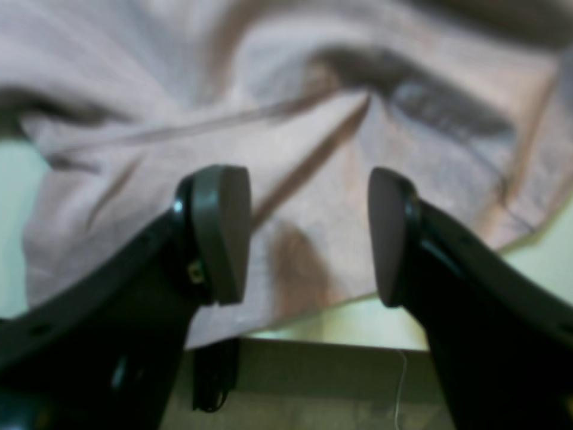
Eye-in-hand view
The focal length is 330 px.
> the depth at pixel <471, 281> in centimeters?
6.2 cm, roughly.
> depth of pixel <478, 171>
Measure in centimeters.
Maybe 14.2 cm.
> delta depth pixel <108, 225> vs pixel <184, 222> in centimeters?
By about 5.9 cm.
